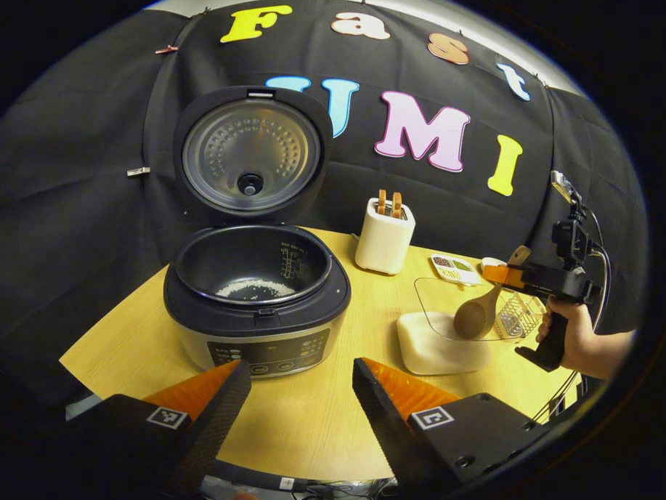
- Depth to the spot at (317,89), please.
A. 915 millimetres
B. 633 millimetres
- B. 633 millimetres
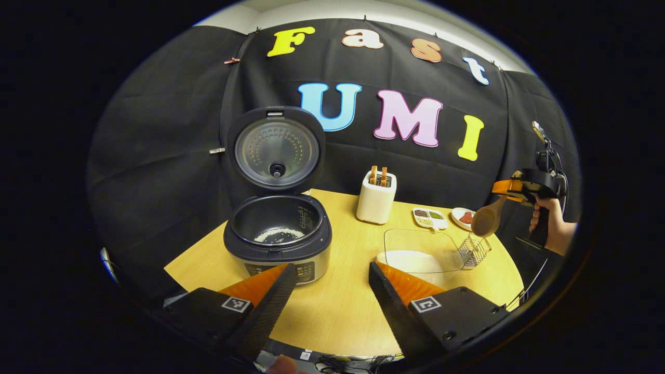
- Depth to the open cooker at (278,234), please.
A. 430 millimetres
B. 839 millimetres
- A. 430 millimetres
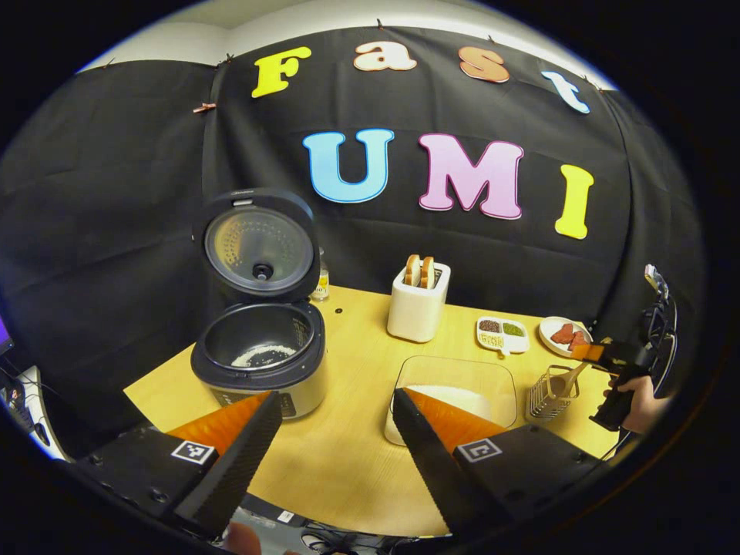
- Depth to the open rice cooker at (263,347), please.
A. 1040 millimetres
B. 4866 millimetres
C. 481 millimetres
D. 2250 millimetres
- C. 481 millimetres
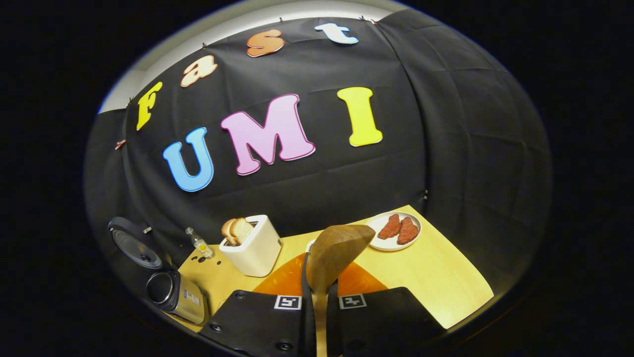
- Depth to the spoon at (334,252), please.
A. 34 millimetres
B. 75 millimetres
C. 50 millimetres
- B. 75 millimetres
